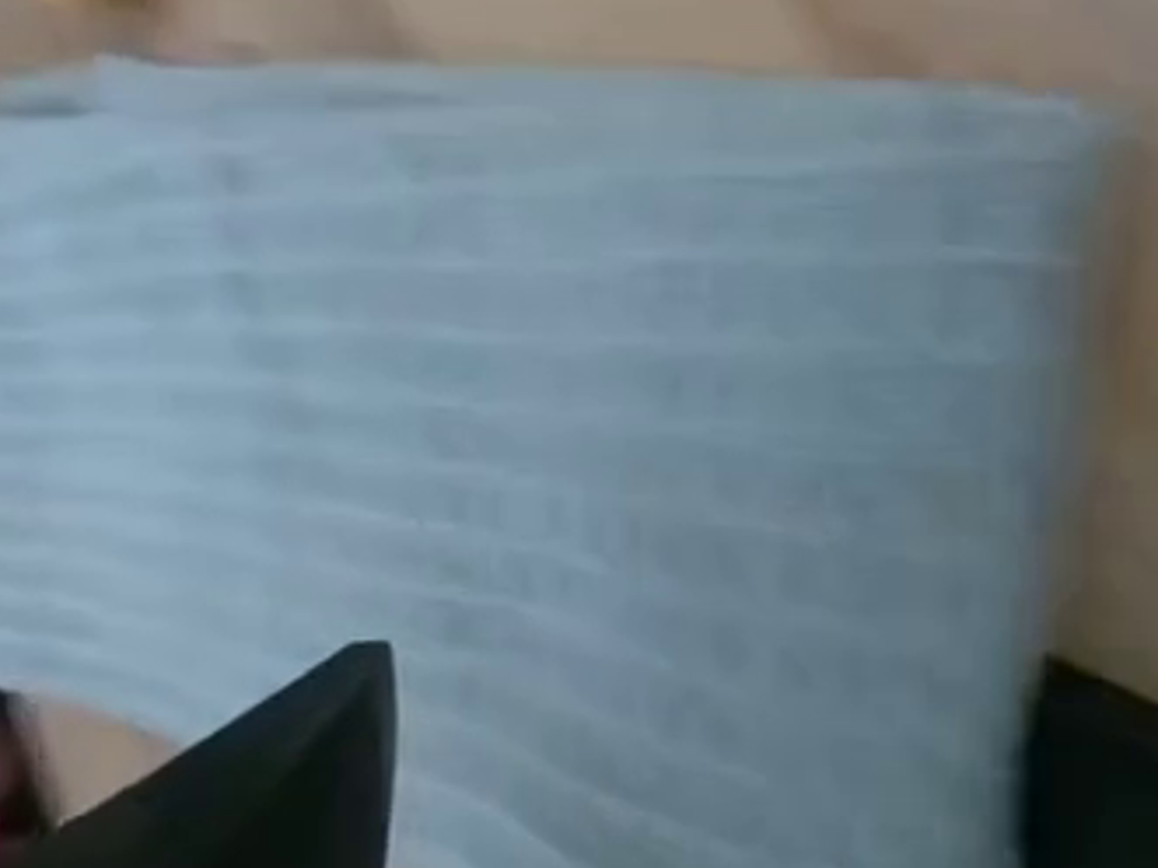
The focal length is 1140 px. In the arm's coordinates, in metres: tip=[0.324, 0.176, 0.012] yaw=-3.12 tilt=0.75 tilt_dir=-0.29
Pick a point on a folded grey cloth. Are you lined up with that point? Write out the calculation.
Folded grey cloth: at (526, 463)
Going straight down, the gripper lands at: (761, 677)
Error right in the picture: about -0.033 m
Error up in the picture: about 0.020 m
Picture right, in the arm's axes = (cos(yaw), sin(yaw)) = (cos(-3.12), sin(-3.12)) = (-1.000, -0.022)
Picture up, in the arm's axes = (-sin(yaw), cos(yaw)) = (0.022, -1.000)
Move = error right * picture right + error up * picture up = -0.033 * (-1.000, -0.022) + 0.020 * (0.022, -1.000) = (0.033, -0.019) m
New position = tip + move = (0.324, 0.176) + (0.033, -0.019) = (0.357, 0.157) m
Distance to move = sqrt(0.033^2 + (-0.019)^2) = 0.038 m
Lined up (within 0.02 m)? 0.038 >= 0.02, so no
